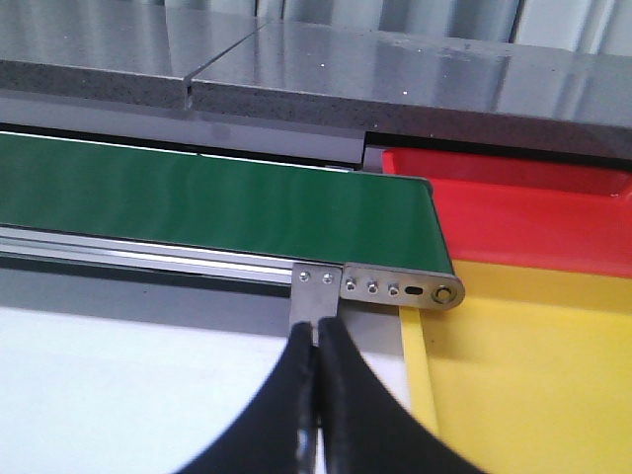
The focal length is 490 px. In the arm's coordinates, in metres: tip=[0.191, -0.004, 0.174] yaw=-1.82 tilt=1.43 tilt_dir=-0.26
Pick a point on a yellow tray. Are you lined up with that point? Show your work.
Yellow tray: pixel (520, 372)
Where the gripper would land, going straight down: below the picture
Error right in the picture ≈ 0.150 m
Error up in the picture ≈ 0.164 m
Picture right, in the arm's axes = (cos(yaw), sin(yaw)) = (cos(-1.82), sin(-1.82)) = (-0.247, -0.969)
Picture up, in the arm's axes = (-sin(yaw), cos(yaw)) = (0.969, -0.247)
Move = error right * picture right + error up * picture up = 0.150 * (-0.247, -0.969) + 0.164 * (0.969, -0.247) = (0.122, -0.186) m
Target = tip + move = (0.191, -0.004) + (0.122, -0.186) = (0.313, -0.190) m
Length of the move = sqrt(0.122^2 + (-0.186)^2) = 0.222 m
Lined up (within 0.02 m)? 0.222 >= 0.02, so no
